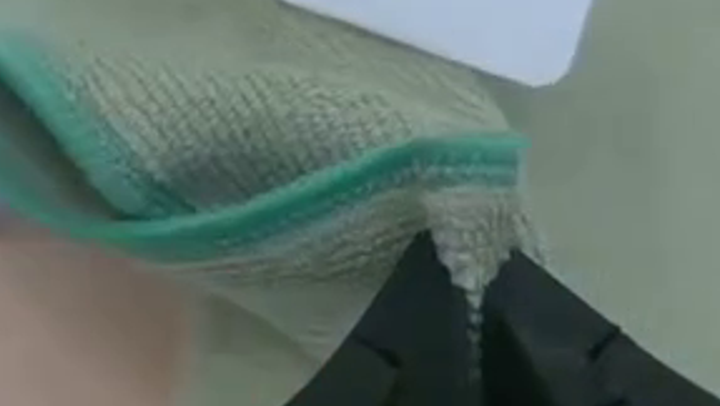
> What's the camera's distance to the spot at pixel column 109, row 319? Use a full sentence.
Along the camera's viewing axis, the spot at pixel column 109, row 319 is 0.163 metres out.
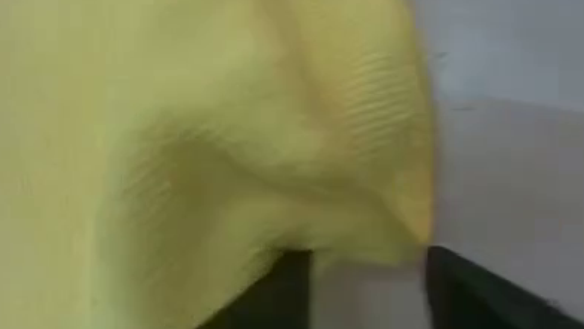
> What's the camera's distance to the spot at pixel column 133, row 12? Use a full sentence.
Along the camera's viewing axis, the spot at pixel column 133, row 12 is 0.147 metres out.
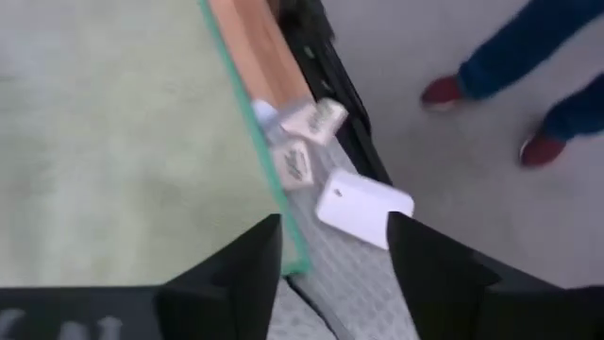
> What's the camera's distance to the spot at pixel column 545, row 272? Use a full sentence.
Along the camera's viewing axis, the spot at pixel column 545, row 272 is 0.897 metres out.
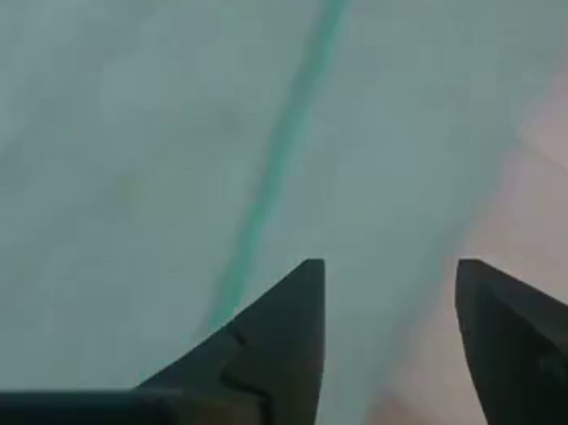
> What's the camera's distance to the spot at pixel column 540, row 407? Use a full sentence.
Along the camera's viewing axis, the spot at pixel column 540, row 407 is 0.070 metres out.
